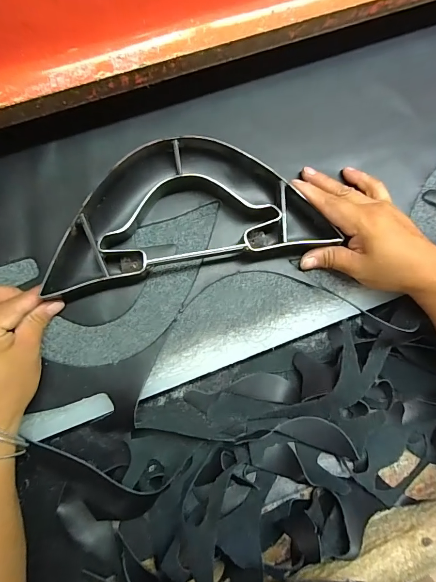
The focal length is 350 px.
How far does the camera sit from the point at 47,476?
35.1 cm

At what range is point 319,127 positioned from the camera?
0.384m

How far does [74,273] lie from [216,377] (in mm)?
175

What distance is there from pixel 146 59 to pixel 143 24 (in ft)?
0.081

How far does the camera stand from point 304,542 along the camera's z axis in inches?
11.75

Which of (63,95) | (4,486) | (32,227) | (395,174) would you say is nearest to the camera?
(4,486)

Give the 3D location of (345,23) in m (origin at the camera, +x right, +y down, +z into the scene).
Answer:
(0.120, -0.252, 0.332)

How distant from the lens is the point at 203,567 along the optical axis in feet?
0.949

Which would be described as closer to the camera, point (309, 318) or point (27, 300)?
point (27, 300)

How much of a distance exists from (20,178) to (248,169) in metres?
0.223

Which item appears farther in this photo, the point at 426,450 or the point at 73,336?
the point at 426,450

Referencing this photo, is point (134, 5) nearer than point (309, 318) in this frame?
Yes

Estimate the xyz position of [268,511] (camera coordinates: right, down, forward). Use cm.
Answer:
(4.9, 21.5, 34.3)

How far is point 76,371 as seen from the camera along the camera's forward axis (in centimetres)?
32.1

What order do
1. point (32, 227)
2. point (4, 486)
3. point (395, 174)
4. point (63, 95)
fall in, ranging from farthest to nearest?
point (395, 174) → point (32, 227) → point (63, 95) → point (4, 486)

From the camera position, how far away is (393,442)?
358 mm

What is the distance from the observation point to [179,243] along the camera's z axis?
0.351 meters

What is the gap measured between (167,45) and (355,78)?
22.1cm

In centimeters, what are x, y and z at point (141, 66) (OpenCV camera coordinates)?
(-6.4, -18.8, 29.4)

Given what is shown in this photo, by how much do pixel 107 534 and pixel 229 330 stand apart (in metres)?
0.216

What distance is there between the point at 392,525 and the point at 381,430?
3.33 inches

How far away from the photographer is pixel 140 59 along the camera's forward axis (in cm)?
29.2

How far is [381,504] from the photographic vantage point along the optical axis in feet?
1.147
